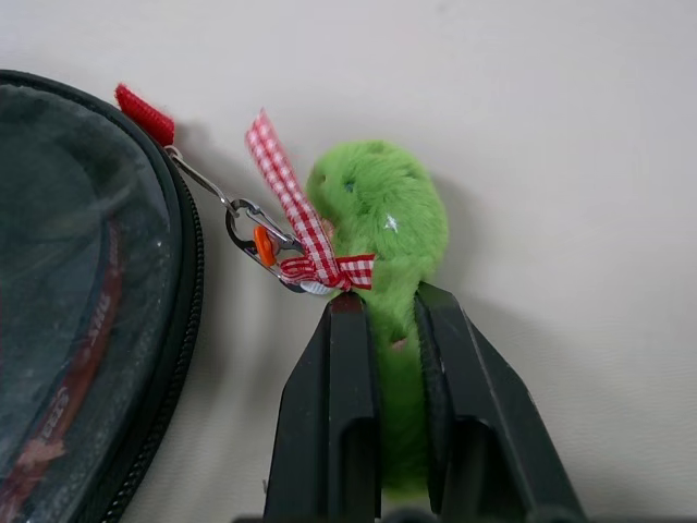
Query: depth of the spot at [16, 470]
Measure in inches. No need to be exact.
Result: Approximately 3 inches.
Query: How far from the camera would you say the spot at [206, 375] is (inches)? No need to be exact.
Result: Approximately 4 inches.
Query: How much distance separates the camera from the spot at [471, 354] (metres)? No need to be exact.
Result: Approximately 0.07 metres.
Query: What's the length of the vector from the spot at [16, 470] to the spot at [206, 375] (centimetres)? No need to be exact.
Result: Approximately 4 centimetres.
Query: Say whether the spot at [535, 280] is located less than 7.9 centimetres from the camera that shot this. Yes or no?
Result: No.
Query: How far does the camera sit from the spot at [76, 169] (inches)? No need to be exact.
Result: Approximately 5 inches.
